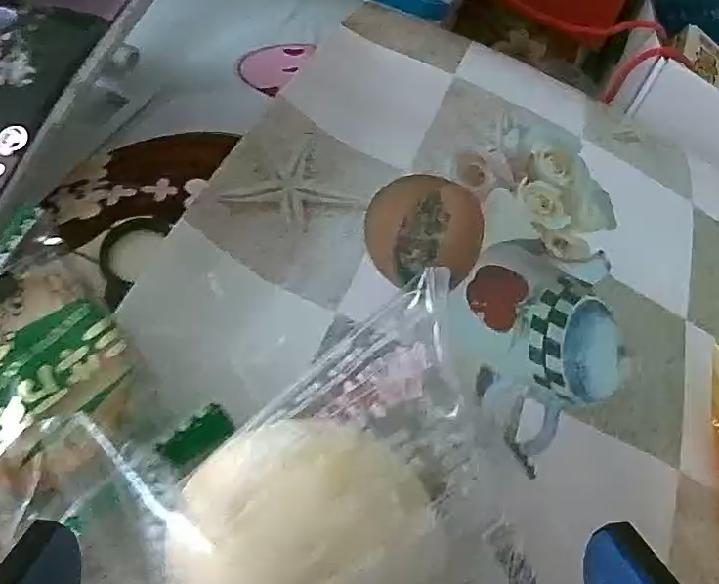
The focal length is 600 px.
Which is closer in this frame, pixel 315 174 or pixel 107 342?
pixel 107 342

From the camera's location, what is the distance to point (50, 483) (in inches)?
4.32

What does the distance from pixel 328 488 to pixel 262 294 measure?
8.5 cm

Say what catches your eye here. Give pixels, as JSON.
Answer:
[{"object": "clear bag", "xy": [308, 555]}]

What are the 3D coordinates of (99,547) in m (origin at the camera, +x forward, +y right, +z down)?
(0.122, -0.061, 0.059)

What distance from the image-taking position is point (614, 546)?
0.306 ft

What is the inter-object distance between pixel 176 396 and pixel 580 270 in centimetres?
14.6

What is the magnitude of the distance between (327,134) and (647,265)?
132 mm

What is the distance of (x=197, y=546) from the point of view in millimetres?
90

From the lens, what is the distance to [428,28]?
0.875 ft

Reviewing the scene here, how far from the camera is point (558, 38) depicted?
1.354ft

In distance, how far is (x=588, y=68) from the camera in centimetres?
42.3

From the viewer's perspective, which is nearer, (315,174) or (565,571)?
(565,571)

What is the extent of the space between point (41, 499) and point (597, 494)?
148mm

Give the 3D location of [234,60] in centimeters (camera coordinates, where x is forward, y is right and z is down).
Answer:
(24.0, -5.2, -10.0)

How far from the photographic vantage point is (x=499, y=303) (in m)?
0.191

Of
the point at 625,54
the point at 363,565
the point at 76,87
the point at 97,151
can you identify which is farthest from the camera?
the point at 625,54

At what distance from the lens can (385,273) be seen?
0.187 meters
